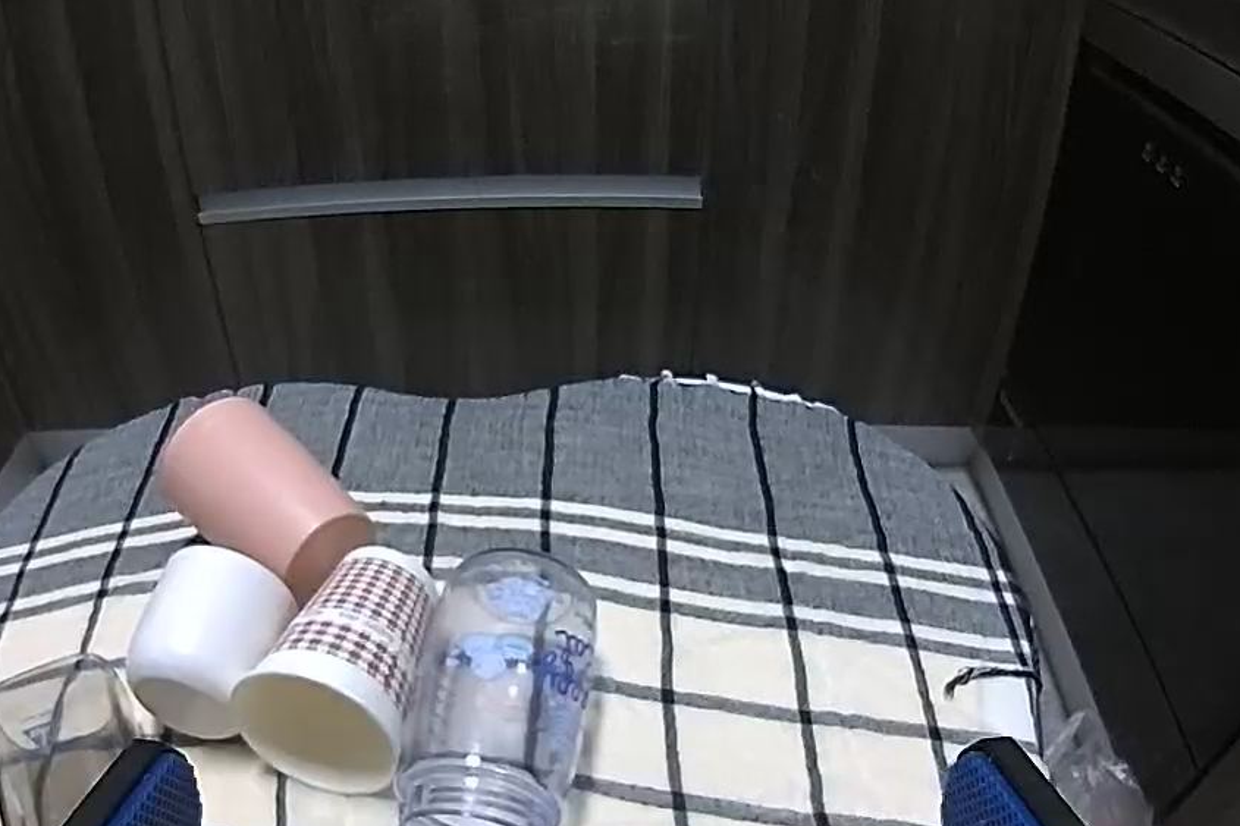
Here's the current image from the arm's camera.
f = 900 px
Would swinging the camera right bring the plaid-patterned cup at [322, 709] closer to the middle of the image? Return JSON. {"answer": "no"}
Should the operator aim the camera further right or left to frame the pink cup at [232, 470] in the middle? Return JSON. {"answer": "left"}
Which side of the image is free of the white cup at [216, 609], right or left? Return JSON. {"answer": "right"}
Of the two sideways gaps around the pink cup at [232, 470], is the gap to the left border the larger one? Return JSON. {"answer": "no"}
